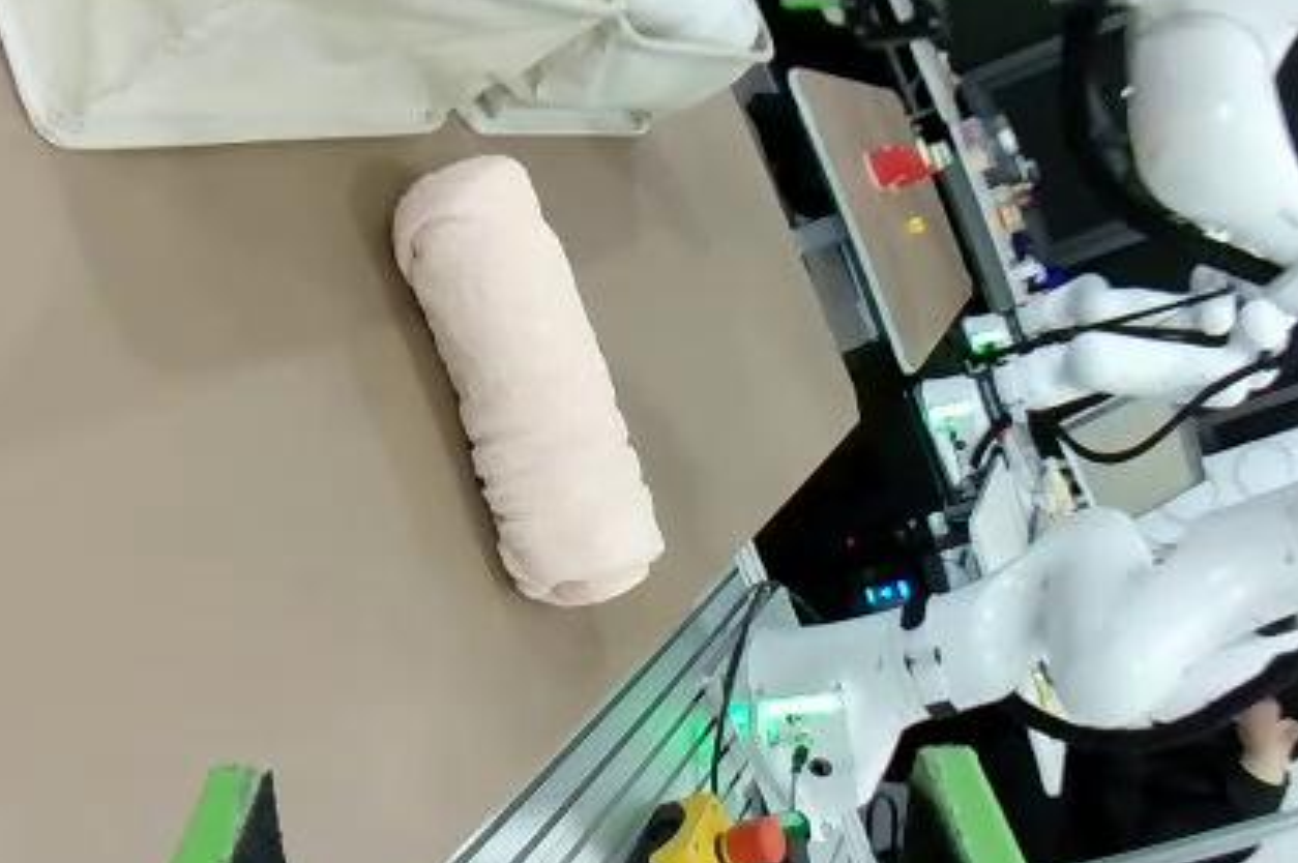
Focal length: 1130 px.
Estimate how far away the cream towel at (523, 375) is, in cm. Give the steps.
True size ≈ 21.3 cm
Edges: (450, 166), (601, 597)
Size in pixels = sqrt((601 - 450)^2 + (597 - 166)^2) = 457 px
Depth = focal length * true size / size in pixels = 1130 * 21.3 / 457 = 52.7 cm
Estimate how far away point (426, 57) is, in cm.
49.3
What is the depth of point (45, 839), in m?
0.30
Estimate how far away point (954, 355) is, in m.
2.42
